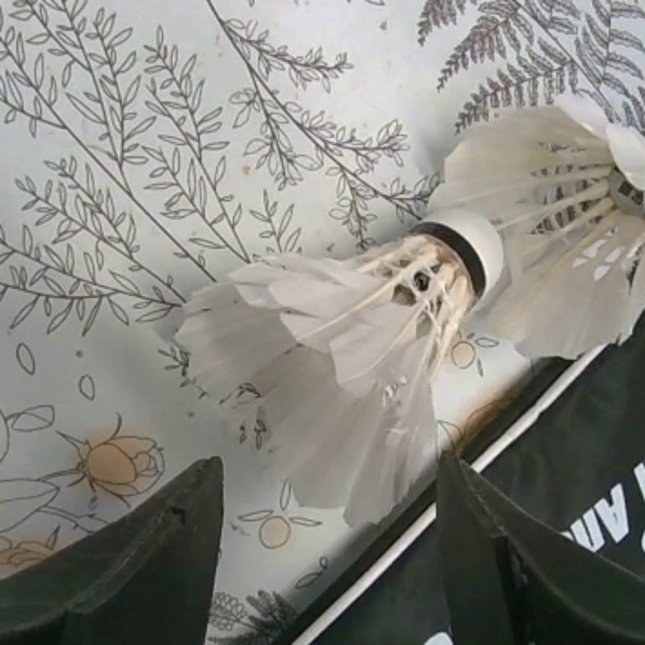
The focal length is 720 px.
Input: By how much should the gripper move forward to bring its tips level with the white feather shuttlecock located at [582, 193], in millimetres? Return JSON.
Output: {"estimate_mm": 71}
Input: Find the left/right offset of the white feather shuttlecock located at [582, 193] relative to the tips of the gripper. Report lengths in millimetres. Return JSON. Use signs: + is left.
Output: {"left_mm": -63}
